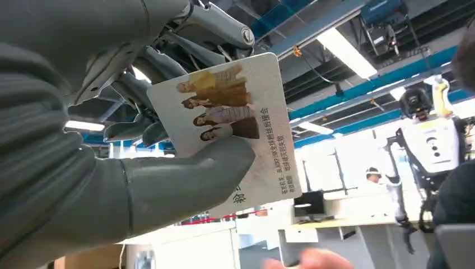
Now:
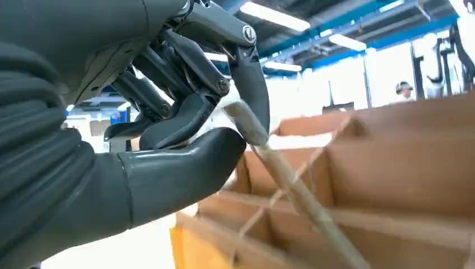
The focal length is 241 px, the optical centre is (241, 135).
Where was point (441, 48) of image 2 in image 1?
[392, 149]
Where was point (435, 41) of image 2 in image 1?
[386, 142]
